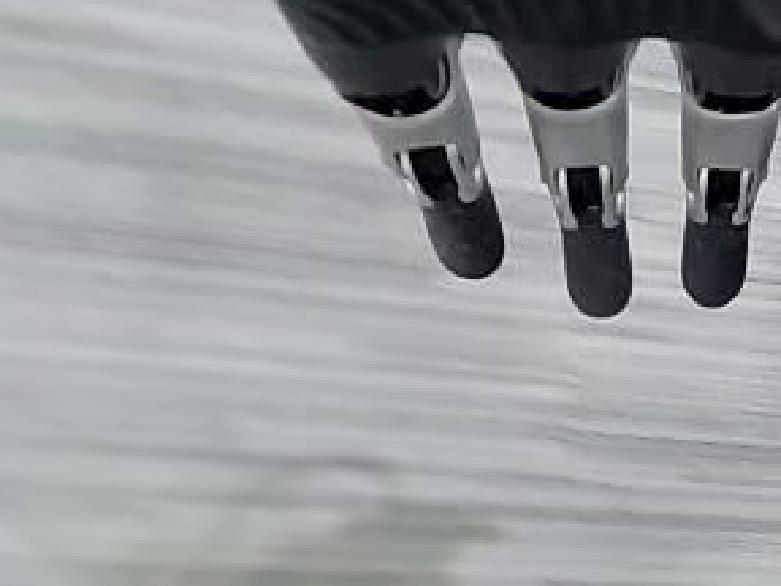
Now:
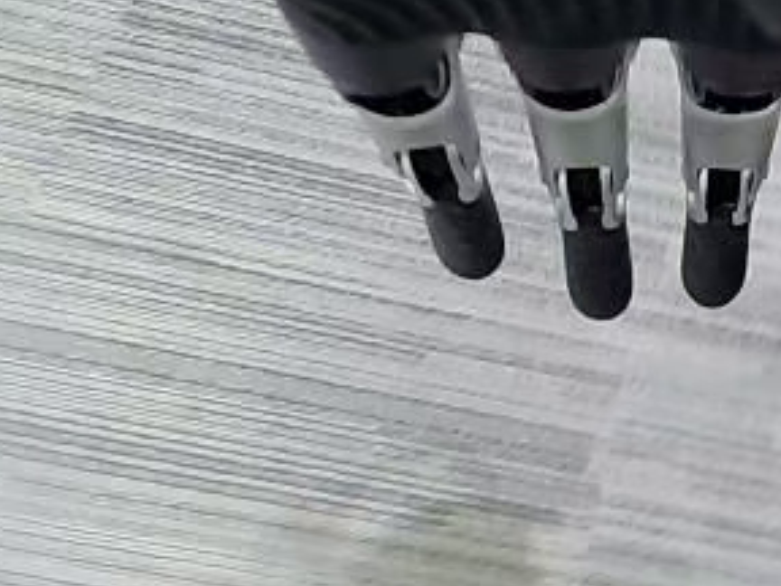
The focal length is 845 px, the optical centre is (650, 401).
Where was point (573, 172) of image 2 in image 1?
on the gripper
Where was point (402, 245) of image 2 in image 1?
hidden
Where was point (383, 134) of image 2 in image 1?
on the gripper
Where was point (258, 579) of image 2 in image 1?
[234, 318]
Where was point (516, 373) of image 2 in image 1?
hidden
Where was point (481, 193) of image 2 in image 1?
on the gripper
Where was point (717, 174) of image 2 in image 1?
on the gripper
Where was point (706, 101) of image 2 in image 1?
on the gripper
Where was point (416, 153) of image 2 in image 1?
on the gripper
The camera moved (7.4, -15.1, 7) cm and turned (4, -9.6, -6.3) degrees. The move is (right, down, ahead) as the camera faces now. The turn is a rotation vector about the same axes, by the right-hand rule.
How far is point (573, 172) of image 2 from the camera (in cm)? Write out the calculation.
Match in image 1: it moves with the camera, so can't triangulate
Depth ≈ 15.1 cm
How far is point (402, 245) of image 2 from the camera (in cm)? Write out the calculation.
Match in image 1: hidden, so can't triangulate
Depth ≈ 61.4 cm
